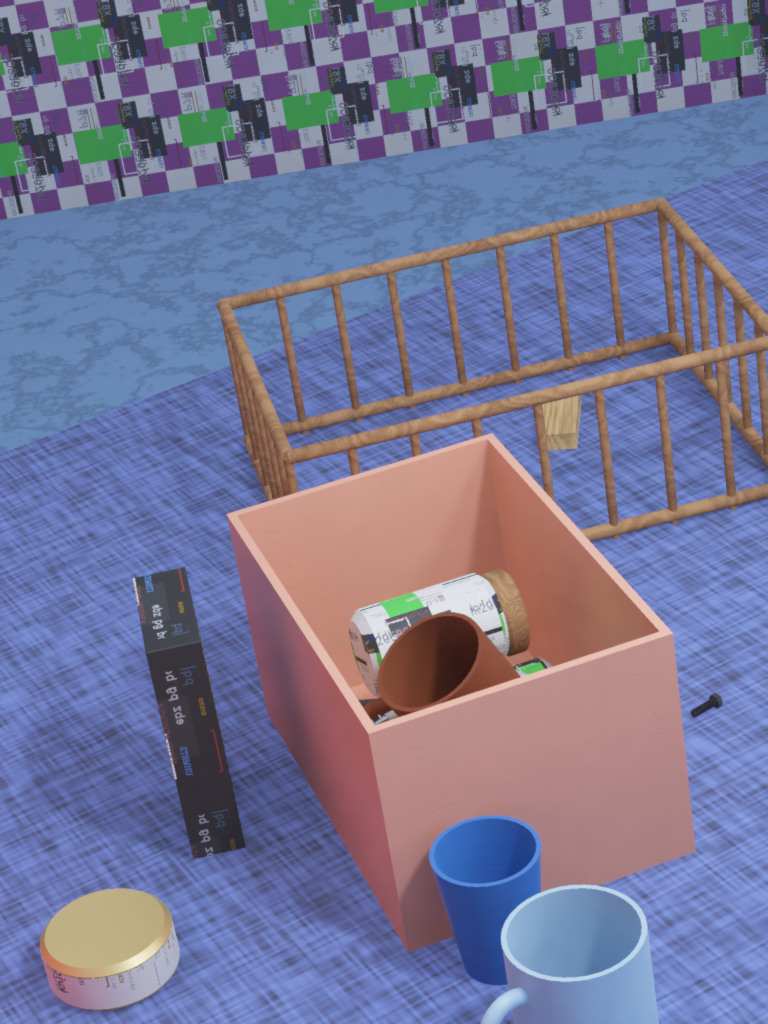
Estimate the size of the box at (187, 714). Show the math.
Actual span ≈ 19.3 cm
Edges: (157, 573), (218, 853)
Span in pixels = √((218 - 157)² + (853 - 573)²) = 287 px
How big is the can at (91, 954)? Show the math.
Actual span ≈ 8.3 cm
Edges: (45, 967), (174, 932)
Span in pixels = √((174 - 45)² + (967 - 932)²) = 134 px
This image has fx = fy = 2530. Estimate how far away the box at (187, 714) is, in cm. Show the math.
Depth = focal length × actual span / span in pixels = 2530 × 19.3 / 287 = 170.1 cm
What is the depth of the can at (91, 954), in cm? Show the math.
Depth = focal length × actual span / span in pixels = 2530 × 8.3 / 134 = 156.7 cm
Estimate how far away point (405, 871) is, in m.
1.561
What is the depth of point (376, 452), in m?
2.155
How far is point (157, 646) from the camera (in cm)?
162.4
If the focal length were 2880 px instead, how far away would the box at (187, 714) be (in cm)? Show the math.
Depth = focal length × actual span / span in pixels = 2880 × 19.3 / 287 = 193.7 cm
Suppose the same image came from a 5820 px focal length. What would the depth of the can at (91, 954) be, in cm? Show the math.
Depth = focal length × actual span / span in pixels = 5820 × 8.3 / 134 = 360.5 cm
